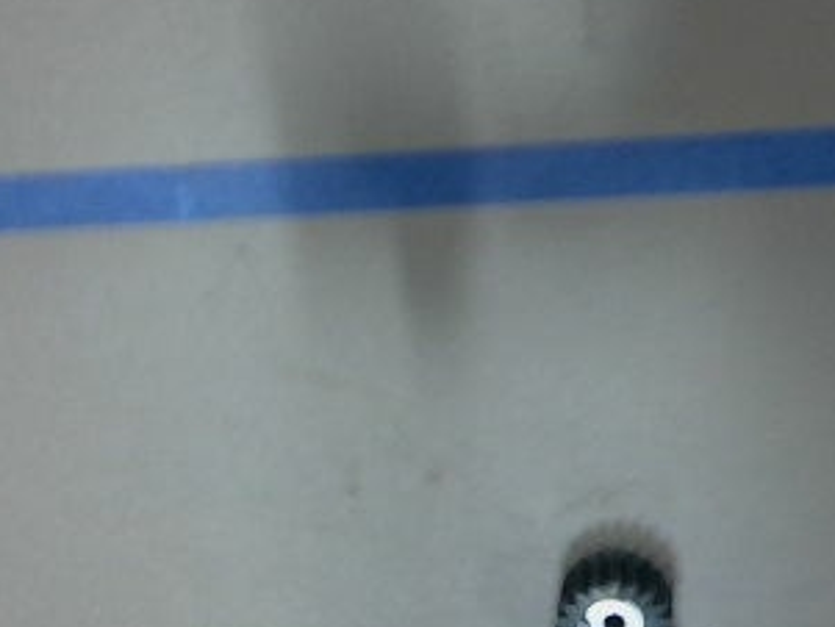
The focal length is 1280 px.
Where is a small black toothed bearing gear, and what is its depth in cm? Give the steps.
Position in the image: (614, 606)
Edge pixels: (556, 618), (672, 618)
Apparent span = 672 - 556 = 116 px
Actual span ≈ 2.2 cm
Distance from the camera = focal length * actual span / apparent span = 1280 * 2.2 / 116 = 24.3 cm
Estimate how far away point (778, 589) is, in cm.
24.1
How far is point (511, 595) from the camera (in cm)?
24.4
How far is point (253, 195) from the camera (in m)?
0.226
